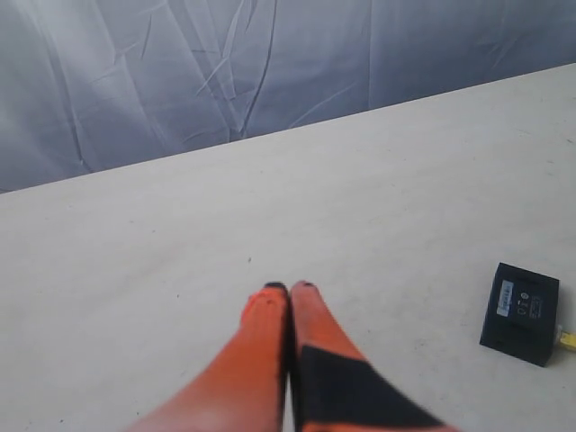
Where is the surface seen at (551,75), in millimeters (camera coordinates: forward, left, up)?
(733, -433, 198)

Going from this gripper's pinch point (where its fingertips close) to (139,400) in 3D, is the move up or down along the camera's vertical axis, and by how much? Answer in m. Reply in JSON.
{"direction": "down", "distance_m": 0.141}

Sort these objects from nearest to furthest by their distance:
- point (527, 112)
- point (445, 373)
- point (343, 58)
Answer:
point (445, 373) → point (527, 112) → point (343, 58)

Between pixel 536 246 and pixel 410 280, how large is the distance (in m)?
0.14

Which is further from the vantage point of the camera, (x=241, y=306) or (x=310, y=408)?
(x=241, y=306)

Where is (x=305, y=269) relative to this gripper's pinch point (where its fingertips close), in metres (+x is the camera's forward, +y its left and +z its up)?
(0.350, -0.018, -0.046)

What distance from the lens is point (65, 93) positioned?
661 millimetres

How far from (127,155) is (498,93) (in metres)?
0.61

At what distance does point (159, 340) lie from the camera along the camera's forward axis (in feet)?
1.38

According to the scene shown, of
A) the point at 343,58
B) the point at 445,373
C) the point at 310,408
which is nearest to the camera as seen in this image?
the point at 310,408

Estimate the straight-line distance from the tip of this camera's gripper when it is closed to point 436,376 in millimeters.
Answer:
311

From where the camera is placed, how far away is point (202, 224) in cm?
53.0

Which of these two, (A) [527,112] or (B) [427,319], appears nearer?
(B) [427,319]

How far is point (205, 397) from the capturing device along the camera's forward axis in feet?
0.22

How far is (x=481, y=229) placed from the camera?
1.622 feet

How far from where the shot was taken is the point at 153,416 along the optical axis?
6.1cm

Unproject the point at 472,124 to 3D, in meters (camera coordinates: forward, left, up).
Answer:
(0.644, -0.269, 0.103)

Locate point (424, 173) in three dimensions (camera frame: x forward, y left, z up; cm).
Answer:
(57.2, -17.7, 3.0)

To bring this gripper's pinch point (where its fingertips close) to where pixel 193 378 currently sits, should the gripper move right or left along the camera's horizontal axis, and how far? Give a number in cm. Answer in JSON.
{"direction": "left", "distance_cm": 8.3}

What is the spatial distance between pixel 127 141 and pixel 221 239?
33.1cm

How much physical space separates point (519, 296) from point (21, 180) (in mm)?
705

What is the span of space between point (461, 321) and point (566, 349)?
8.6 cm

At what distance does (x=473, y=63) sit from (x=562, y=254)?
488 millimetres

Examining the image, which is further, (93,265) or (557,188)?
(557,188)

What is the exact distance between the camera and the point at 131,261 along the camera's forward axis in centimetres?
49.4

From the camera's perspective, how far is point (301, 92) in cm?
77.7

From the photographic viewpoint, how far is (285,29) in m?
0.70
